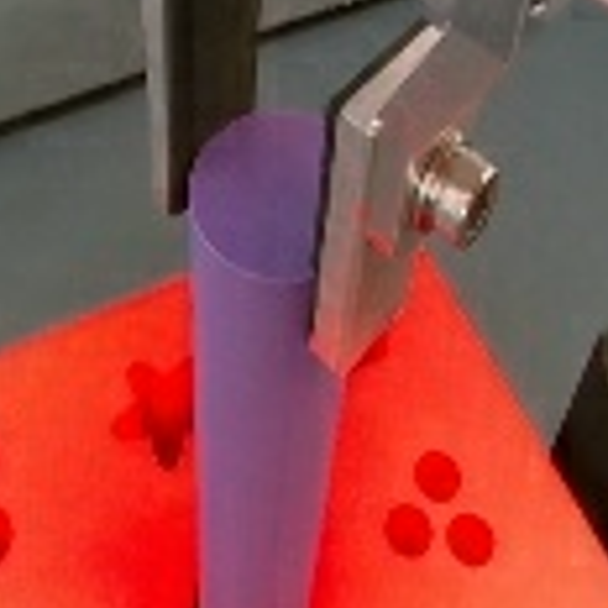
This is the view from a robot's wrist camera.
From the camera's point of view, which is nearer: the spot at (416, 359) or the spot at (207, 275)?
the spot at (207, 275)
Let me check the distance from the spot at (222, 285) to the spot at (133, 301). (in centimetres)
about 17.2 centimetres
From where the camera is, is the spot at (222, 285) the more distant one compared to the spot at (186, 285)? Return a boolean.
false
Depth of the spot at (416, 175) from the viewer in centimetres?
about 12.1 centimetres
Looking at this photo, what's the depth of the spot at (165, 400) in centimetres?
about 30.2 centimetres
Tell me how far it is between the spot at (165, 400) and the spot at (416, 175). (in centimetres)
about 19.7 centimetres
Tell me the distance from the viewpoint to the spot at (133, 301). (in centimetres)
about 31.0 centimetres
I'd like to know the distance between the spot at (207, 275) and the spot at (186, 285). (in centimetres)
about 17.0 centimetres
